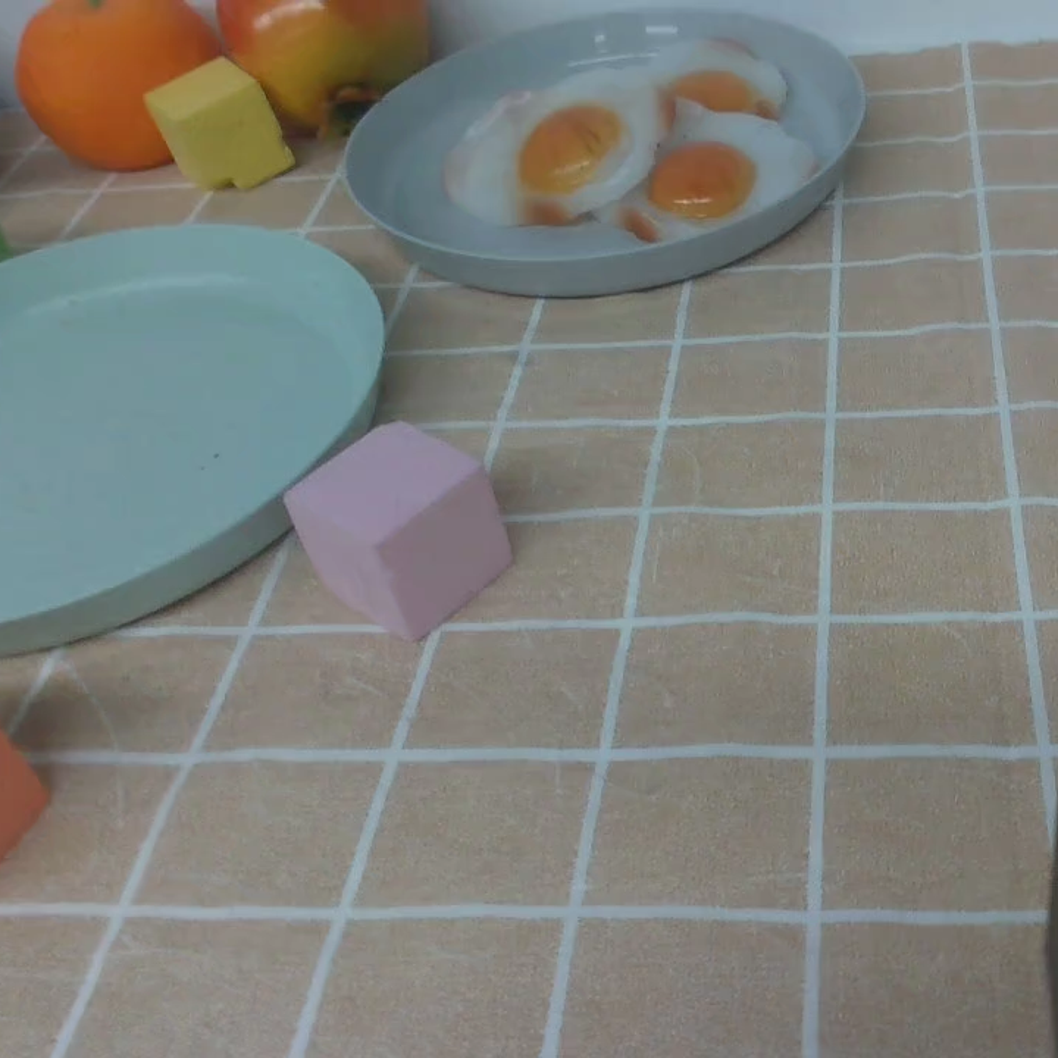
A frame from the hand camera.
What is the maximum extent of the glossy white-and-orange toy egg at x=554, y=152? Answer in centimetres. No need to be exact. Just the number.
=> 9
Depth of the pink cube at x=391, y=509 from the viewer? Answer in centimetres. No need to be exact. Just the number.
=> 31
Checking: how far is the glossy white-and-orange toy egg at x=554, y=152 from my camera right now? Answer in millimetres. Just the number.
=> 469
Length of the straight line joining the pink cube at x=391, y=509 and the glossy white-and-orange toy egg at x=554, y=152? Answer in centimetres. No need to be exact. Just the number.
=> 21
